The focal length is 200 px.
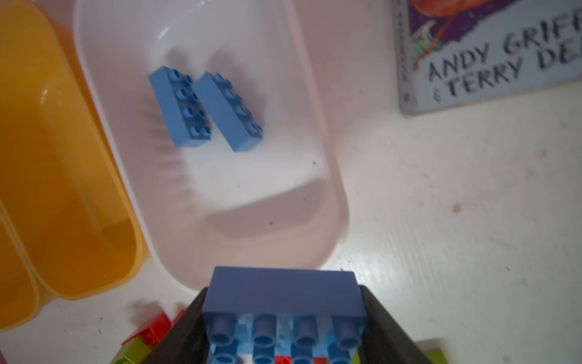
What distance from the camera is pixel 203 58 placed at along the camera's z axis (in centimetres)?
19.4

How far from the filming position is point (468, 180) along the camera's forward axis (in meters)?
0.163

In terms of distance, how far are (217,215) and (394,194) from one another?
0.175m

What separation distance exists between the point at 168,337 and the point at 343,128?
173mm

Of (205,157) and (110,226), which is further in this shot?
(110,226)

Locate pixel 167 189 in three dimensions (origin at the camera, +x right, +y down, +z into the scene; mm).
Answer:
(-107, 7, 196)

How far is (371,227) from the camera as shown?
18.8cm

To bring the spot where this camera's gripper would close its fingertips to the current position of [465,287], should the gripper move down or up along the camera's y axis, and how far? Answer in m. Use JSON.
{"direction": "down", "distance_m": 0.036}

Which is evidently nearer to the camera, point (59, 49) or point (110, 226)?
point (59, 49)

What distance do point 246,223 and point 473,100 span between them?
20.4 centimetres

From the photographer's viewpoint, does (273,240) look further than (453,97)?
Yes

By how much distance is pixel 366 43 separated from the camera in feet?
0.542

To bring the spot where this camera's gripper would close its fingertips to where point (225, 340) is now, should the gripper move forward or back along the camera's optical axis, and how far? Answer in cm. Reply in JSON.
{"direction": "back", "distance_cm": 1.8}

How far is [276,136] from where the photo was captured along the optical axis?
19.2 centimetres

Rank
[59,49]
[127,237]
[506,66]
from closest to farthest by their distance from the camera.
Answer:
[506,66] < [59,49] < [127,237]

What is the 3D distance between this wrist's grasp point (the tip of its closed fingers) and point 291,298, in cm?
1.7

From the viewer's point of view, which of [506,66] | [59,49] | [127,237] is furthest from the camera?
[127,237]

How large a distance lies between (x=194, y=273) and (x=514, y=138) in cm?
27.2

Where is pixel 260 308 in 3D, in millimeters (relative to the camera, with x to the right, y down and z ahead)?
(-7, 45, 77)

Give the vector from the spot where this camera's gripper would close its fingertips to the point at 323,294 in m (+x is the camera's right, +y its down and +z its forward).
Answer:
(0.018, -0.009, -0.014)

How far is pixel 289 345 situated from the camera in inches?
3.24

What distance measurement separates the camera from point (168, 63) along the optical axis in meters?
0.204

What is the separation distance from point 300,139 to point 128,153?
147 millimetres

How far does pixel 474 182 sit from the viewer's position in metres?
0.162

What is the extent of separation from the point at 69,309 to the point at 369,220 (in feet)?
1.530

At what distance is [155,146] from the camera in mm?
195

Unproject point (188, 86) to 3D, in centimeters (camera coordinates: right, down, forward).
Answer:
(-8.9, -8.6, 19.8)
